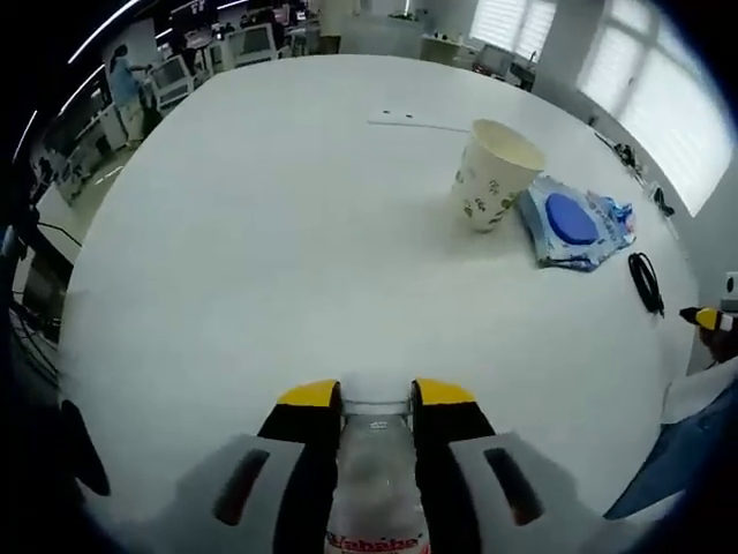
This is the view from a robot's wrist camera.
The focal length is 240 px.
1. Please compare the paper cup at pixel column 494, row 172 and the blue disc at pixel column 573, row 223 and say which is nearer to the camera.
the paper cup
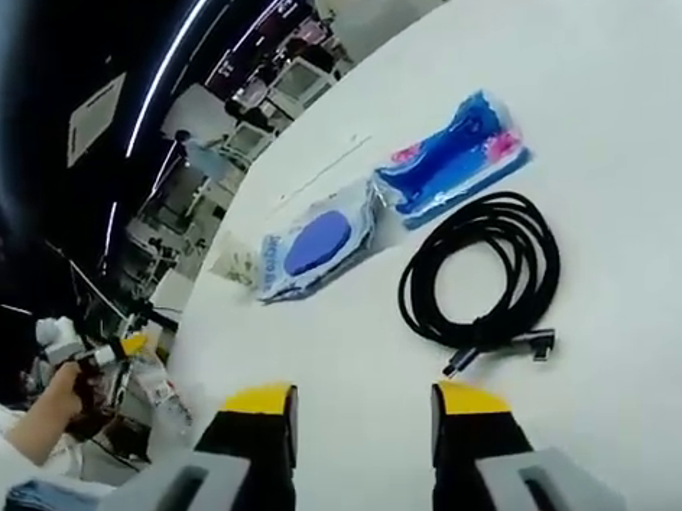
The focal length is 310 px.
2. Please compare the blue packet at pixel column 454, row 158 and the wipes pack at pixel column 312, row 241 and say which is nearer to the camera.
the blue packet
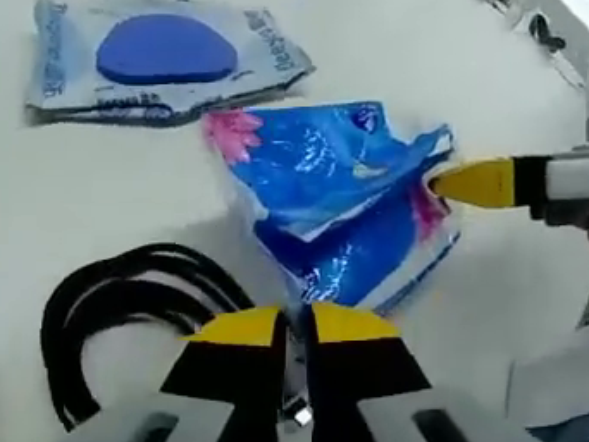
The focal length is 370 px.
3. Please compare the spot at column 117, row 241 and the spot at column 469, row 320 and say which is nearer to the camera.
the spot at column 117, row 241
